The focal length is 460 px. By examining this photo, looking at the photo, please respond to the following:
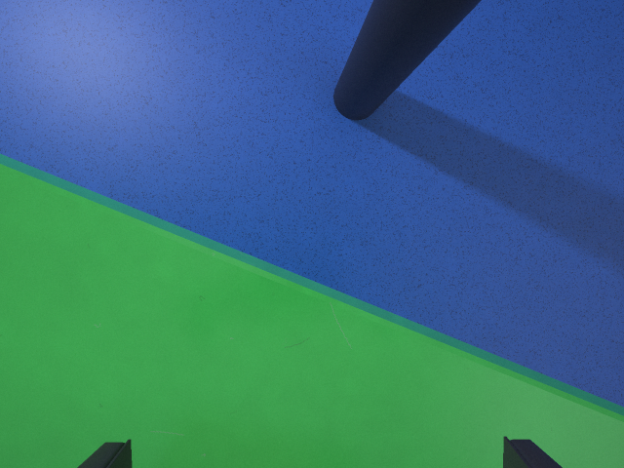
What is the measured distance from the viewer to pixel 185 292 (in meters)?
0.169

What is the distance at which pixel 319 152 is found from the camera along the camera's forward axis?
907 mm

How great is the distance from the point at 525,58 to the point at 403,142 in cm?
29.5

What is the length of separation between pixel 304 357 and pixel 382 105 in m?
0.805

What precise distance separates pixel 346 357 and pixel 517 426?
0.073 m

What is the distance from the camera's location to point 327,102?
35.50 inches

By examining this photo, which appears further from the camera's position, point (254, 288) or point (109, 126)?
point (109, 126)

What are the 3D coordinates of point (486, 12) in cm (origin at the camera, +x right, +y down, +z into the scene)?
(34.1, -43.5, 90.9)

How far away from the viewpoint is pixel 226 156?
89.7 cm

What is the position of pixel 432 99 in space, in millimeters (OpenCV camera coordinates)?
(237, -264, 914)

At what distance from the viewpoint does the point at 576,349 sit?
0.964 meters

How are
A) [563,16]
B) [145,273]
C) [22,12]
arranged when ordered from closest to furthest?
[145,273], [22,12], [563,16]

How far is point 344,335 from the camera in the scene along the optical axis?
0.174 m

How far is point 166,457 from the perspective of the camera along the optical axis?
17.3 centimetres

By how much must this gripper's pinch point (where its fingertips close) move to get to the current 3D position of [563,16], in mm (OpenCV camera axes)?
(496, -487, 804)

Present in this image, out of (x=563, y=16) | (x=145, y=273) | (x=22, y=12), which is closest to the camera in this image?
(x=145, y=273)

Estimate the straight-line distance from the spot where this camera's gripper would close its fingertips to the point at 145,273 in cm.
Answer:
9.1

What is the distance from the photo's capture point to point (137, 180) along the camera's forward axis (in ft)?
2.919

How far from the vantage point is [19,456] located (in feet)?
0.556

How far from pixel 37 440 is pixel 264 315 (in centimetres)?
9.4

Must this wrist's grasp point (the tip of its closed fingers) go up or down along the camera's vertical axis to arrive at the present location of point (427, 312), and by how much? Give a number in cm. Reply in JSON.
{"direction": "down", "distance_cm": 10.4}

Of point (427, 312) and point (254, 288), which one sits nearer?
point (254, 288)

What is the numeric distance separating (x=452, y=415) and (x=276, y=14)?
86.9 centimetres

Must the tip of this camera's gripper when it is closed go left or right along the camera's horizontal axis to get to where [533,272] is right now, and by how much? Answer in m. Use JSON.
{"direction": "right", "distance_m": 0.452}

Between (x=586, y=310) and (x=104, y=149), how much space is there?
1.017 meters

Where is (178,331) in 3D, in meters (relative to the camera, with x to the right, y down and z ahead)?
(-0.049, 0.036, 0.170)
